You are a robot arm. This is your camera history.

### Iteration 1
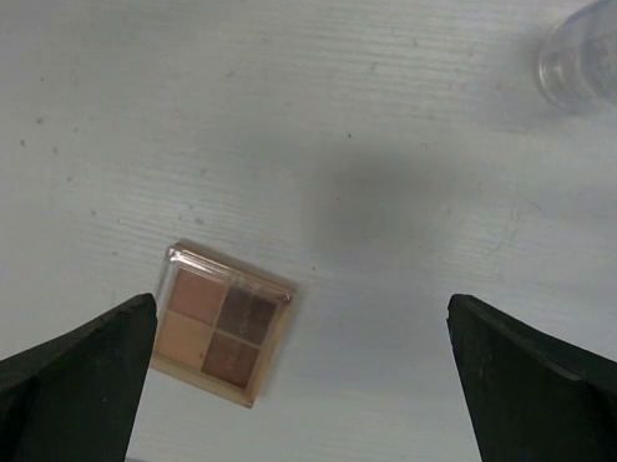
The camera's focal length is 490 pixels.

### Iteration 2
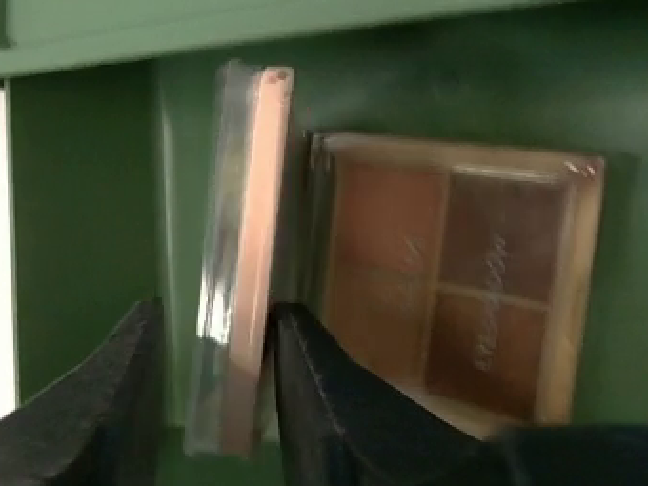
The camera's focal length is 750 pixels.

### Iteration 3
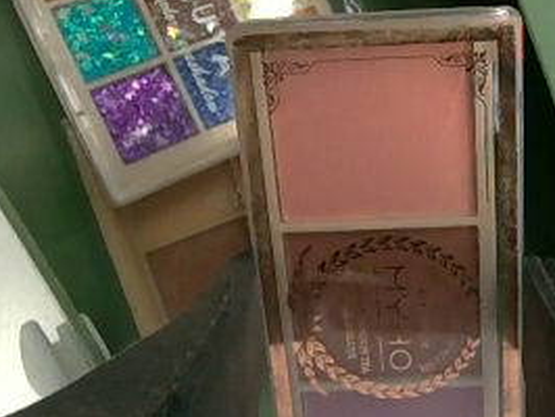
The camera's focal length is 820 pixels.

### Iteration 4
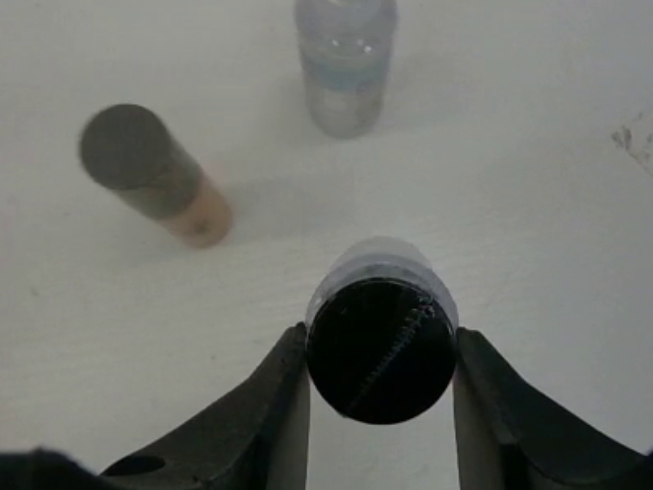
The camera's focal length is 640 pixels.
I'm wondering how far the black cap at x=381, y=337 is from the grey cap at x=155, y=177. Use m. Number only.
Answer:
0.123
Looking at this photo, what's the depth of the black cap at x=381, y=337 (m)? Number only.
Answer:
0.128
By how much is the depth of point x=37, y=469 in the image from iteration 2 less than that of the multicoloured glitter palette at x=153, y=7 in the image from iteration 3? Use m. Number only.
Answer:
0.114
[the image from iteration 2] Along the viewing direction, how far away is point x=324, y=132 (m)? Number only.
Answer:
0.186
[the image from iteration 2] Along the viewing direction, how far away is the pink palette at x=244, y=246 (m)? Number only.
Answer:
0.126
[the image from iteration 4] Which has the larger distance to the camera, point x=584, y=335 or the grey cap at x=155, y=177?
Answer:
point x=584, y=335
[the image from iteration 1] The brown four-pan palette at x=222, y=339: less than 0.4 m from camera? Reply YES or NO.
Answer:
YES
